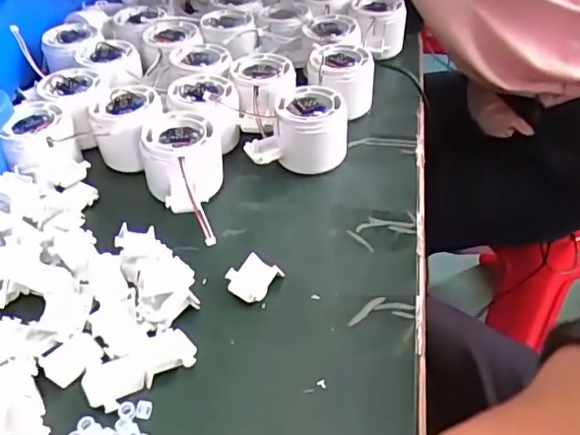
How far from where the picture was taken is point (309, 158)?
1.460ft

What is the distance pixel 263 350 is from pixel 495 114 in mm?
566

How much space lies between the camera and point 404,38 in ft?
2.114

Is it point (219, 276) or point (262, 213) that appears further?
point (262, 213)

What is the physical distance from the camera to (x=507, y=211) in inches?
31.09

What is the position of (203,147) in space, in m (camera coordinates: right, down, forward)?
(-0.063, -0.051, 0.413)

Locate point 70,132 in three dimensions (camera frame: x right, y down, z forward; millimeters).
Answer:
(-167, -65, 432)

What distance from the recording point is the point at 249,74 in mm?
487

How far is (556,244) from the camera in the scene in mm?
817

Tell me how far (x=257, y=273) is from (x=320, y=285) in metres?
0.042

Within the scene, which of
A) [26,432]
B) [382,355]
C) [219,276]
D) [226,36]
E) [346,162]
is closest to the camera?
[26,432]

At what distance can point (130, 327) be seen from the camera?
1.104 ft

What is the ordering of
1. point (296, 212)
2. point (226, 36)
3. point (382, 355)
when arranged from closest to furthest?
point (382, 355)
point (296, 212)
point (226, 36)

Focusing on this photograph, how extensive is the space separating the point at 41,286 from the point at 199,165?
0.134 metres

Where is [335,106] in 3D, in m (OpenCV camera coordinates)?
(0.036, -0.087, 0.445)

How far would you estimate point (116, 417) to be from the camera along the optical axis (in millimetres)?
301

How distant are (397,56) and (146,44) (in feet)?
0.893

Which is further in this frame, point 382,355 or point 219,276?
point 219,276

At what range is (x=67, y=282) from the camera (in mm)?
366

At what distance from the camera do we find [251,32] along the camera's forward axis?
559mm

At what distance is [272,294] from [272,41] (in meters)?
0.300

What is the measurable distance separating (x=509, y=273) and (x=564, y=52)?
319 mm

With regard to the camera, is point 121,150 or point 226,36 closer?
point 121,150
